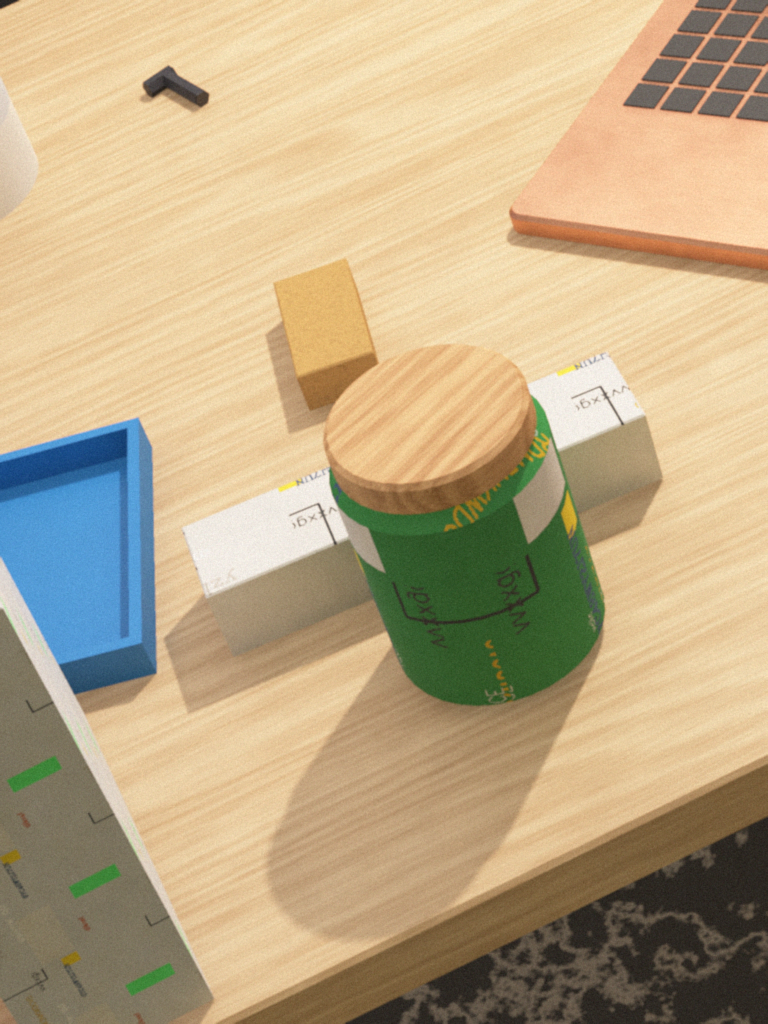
<question>Guess how far the hex key seen at (175, 85) is from the lens.</question>
<answer>51.9 in</answer>
<question>What's the depth of the surface at (195, 384) in this frame?</question>
<answer>45.3 in</answer>
<question>what is distance of the jar seen at (464, 524) to the camera</question>
<answer>35.3 in</answer>
<question>Which is closer to where the photo was taken from, the surface at (386, 628) or the box seen at (325, 331)?</question>
<answer>the surface at (386, 628)</answer>
<question>Could you estimate how much farther the surface at (689, 50) is from the camera than the surface at (483, 823)?</question>
<answer>11.0 in</answer>
<question>Compute the depth of the surface at (708, 813) in camera coordinates.</question>
<answer>36.1 in</answer>
<question>How far off is the surface at (671, 261) from whoever took this picture?</question>
<answer>44.1 in</answer>
<question>Could you work out the distance between the hex key seen at (175, 85) and the surface at (708, 813)?</question>
<answer>21.9 in</answer>
